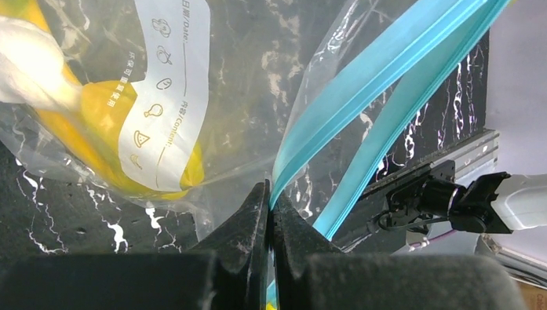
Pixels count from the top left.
the depth at the surface at (502, 158)? A rough figure will do.
Around 29 in.
What is the Euclidean distance between the surface at (502, 158) and the surface at (323, 201)? A rough figure will do.
Around 21 in.
Please compare the surface at (30, 131) and the surface at (171, 230) and say which is nearer to the camera.
The surface at (30, 131).
